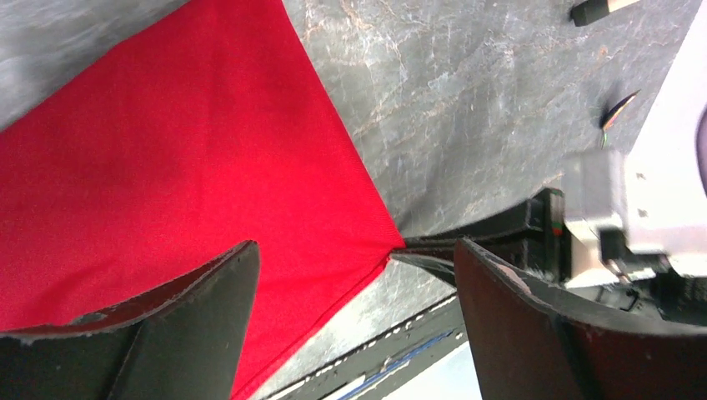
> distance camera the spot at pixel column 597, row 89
Roughly 42.0 cm from the viewpoint.
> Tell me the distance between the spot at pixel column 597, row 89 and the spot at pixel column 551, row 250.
About 31.1 cm apart.
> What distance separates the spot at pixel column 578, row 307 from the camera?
Approximately 7.8 cm.
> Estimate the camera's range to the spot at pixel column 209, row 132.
It's about 17.4 cm away.
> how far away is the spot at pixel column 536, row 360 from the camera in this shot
7.8 cm from the camera.
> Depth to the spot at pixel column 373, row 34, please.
It's 20.8 cm away.
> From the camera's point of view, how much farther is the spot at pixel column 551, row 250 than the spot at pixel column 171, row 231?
Looks like 2.8 cm.
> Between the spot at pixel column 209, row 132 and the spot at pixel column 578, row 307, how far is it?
Estimated: 16.4 cm.
